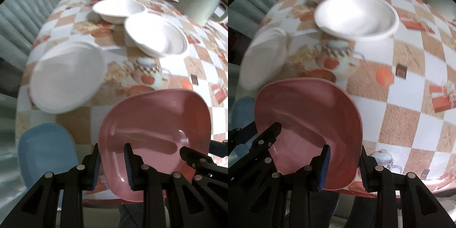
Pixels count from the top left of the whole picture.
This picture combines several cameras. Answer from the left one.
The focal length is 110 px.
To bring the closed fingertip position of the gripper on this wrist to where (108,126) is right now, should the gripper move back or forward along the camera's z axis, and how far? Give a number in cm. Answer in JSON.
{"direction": "back", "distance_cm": 2.2}

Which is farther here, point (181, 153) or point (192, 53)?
point (192, 53)

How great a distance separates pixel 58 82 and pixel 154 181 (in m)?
0.20

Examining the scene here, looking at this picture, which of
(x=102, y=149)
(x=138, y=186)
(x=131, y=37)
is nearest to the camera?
(x=138, y=186)

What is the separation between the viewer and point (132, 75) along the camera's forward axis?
17.8cm

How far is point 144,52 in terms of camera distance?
0.583 feet

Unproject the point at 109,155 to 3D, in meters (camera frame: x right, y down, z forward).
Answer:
(-0.005, 0.044, 0.109)

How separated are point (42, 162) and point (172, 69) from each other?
30.7 cm

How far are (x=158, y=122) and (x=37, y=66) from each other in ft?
0.67

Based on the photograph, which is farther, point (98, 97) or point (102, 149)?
point (98, 97)

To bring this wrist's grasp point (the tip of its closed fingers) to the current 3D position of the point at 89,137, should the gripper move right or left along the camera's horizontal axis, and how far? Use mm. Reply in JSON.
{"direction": "left", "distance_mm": 39}

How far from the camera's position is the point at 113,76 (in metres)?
0.18

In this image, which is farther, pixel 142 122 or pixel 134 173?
pixel 142 122

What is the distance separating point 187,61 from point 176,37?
0.197 feet

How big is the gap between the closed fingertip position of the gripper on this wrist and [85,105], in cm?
8.6

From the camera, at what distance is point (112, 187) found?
0.332 feet

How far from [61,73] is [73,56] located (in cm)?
3.8

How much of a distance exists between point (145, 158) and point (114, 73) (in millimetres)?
144

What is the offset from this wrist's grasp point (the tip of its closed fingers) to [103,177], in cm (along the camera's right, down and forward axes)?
(-1.6, 6.6, 3.1)

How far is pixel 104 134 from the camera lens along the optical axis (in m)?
0.10

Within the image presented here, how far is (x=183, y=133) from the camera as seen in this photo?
11.5 cm

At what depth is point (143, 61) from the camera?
0.18 m

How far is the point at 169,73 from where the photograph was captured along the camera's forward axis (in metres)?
0.18

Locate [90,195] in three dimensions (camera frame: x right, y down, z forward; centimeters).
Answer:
(-4.4, 15.2, 15.6)

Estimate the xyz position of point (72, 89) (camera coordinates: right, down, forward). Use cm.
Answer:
(-7.3, -4.4, 17.8)

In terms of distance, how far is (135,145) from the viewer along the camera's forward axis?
114mm

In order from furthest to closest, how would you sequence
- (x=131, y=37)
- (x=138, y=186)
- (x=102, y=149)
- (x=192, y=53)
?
(x=192, y=53) → (x=131, y=37) → (x=102, y=149) → (x=138, y=186)
